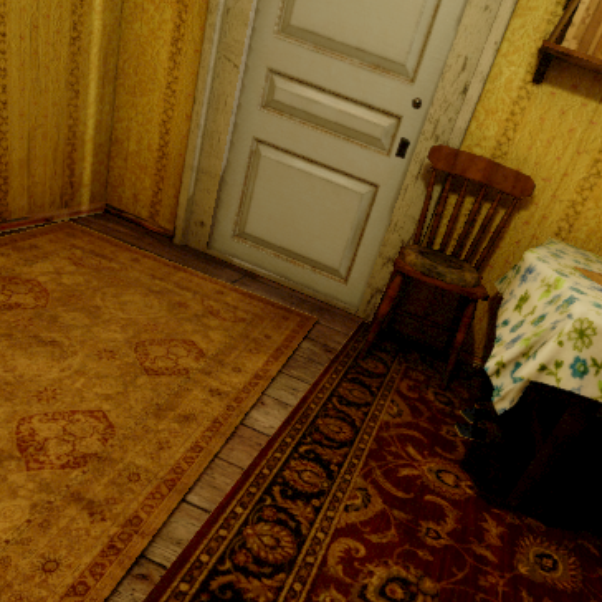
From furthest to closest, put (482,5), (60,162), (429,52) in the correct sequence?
(60,162) → (429,52) → (482,5)

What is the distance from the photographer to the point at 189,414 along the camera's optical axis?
2.00 metres

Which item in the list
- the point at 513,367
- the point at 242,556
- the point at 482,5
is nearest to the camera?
the point at 242,556

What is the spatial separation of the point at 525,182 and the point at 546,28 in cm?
69

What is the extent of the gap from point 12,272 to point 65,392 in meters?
1.00

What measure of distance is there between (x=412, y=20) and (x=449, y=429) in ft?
6.82

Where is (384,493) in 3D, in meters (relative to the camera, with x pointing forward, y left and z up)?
(1.87, -0.31, -0.72)

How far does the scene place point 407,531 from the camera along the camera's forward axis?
1.71 meters

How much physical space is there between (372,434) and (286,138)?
1.91 m

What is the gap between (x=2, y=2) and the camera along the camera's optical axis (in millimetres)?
2711

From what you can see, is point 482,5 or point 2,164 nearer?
point 482,5

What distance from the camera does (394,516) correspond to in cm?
176

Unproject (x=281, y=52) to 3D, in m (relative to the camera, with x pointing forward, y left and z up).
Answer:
(3.20, 0.09, 1.33)

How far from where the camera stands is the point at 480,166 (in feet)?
9.15

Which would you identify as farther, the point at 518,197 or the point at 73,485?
the point at 518,197

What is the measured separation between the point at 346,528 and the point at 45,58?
2.77m

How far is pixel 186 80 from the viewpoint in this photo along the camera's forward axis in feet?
11.1

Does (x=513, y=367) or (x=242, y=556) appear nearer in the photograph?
(x=242, y=556)

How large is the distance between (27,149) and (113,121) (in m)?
0.69

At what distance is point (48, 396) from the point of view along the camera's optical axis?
1.89m

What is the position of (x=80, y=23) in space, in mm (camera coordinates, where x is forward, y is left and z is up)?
(3161, 1143, 1414)

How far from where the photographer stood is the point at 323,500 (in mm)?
1753

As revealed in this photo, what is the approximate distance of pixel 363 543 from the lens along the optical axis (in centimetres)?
161
